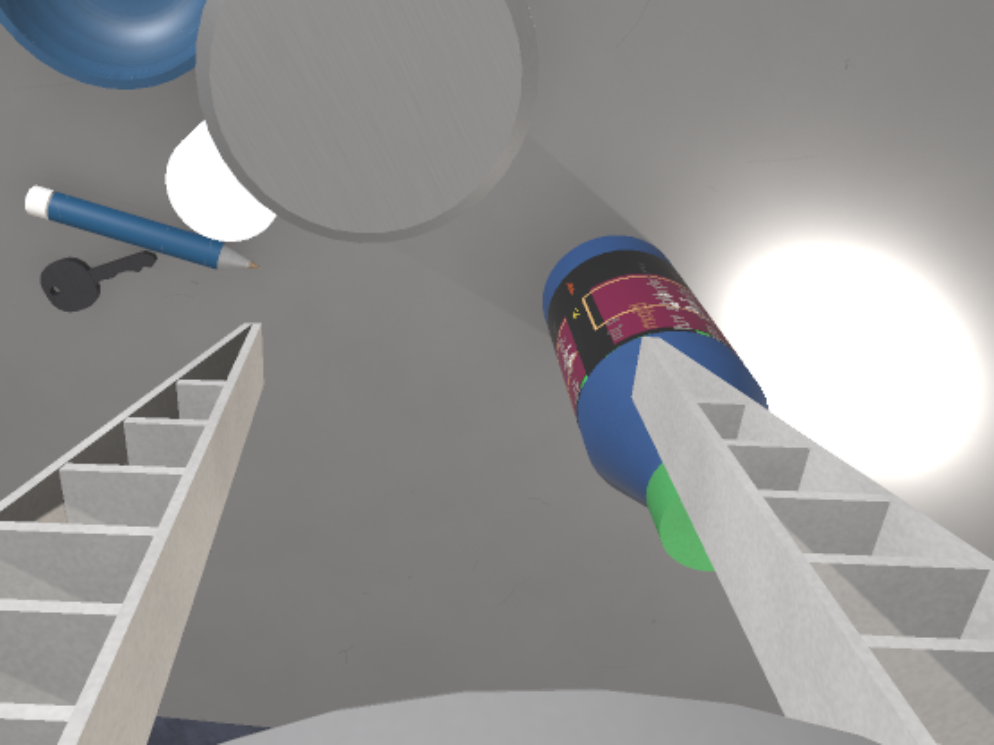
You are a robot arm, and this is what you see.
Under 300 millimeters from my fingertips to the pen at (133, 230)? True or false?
True.
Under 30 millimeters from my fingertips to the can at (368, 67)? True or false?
False.
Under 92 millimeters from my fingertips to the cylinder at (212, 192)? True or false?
False.
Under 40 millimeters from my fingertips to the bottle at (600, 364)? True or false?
False.
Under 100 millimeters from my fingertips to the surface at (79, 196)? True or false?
False.
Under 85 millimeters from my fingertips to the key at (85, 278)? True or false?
False.
